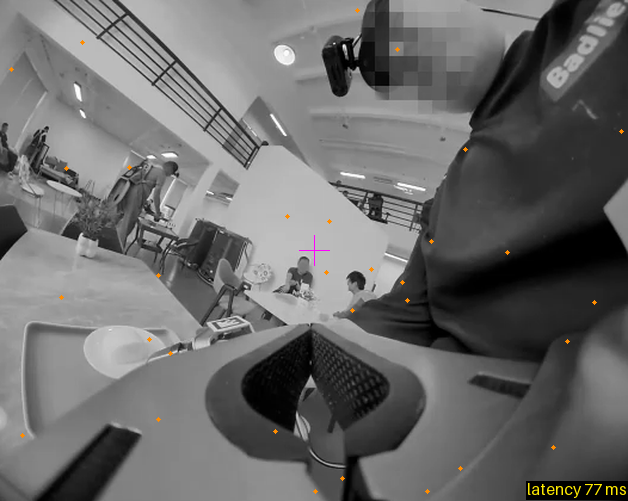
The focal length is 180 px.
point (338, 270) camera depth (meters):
2.89
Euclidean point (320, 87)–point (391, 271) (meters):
5.63
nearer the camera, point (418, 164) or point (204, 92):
point (204, 92)
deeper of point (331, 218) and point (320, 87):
point (320, 87)
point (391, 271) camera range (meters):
4.79
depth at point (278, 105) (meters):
4.16
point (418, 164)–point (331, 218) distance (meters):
4.30
